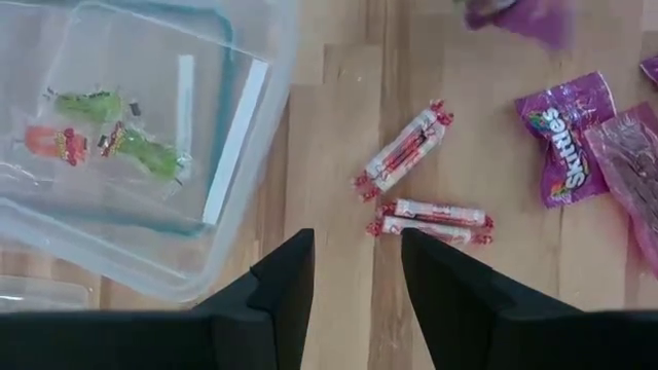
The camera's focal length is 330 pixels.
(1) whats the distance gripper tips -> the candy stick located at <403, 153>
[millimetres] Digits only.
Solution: 143
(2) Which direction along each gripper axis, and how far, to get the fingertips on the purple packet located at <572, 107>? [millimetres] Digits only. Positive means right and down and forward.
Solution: [158, -29, 140]
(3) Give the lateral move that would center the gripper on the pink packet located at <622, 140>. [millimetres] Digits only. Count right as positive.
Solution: 191
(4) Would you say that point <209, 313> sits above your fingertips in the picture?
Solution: no
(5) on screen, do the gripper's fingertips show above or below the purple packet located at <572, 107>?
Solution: below
